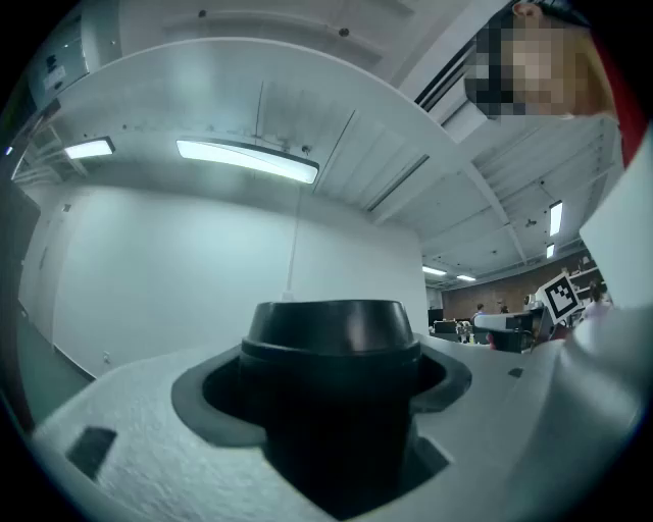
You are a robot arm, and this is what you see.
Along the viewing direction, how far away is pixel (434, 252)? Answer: 3.21 meters
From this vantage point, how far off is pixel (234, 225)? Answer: 1.37 meters
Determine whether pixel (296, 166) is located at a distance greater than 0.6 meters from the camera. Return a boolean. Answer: true
